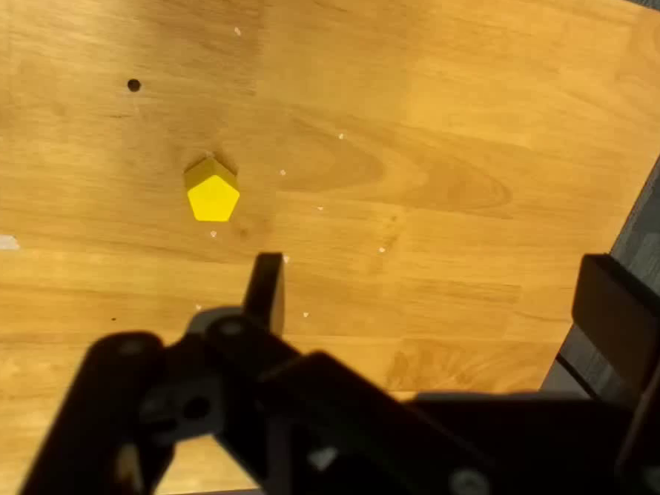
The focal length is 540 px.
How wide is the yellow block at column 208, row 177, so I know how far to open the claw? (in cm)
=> Around 3.9 centimetres, I'd say.
